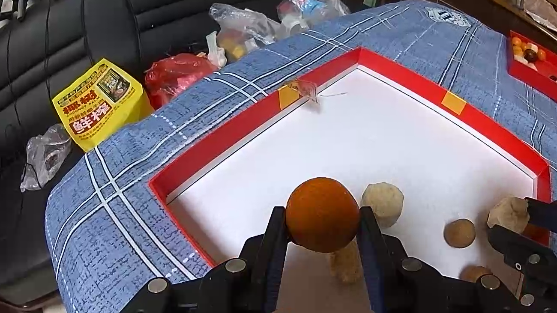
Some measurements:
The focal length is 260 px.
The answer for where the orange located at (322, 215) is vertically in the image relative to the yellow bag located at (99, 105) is down.
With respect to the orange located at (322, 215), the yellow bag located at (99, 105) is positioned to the left in the frame.
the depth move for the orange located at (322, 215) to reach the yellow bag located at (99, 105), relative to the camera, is farther
